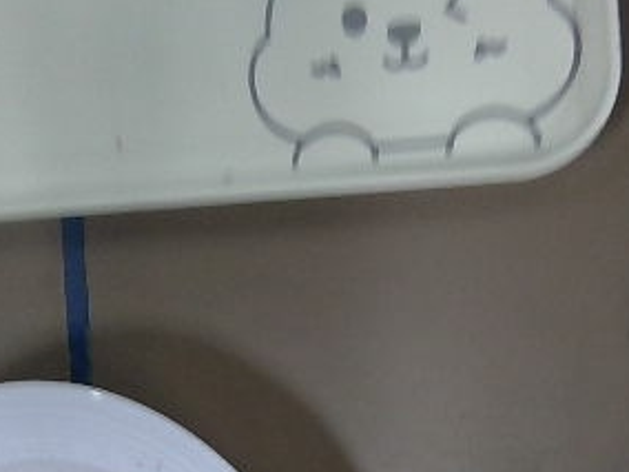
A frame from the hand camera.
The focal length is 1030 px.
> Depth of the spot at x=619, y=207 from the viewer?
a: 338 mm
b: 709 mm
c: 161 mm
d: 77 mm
a: 338 mm
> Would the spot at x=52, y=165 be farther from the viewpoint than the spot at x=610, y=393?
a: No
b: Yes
b: Yes
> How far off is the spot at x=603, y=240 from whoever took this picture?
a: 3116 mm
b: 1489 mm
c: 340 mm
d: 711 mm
c: 340 mm
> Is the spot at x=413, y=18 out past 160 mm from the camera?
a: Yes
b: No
a: Yes
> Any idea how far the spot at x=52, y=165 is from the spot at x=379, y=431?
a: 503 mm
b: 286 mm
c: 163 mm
c: 163 mm
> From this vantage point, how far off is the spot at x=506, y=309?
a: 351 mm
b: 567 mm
a: 351 mm
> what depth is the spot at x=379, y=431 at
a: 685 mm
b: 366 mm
b: 366 mm
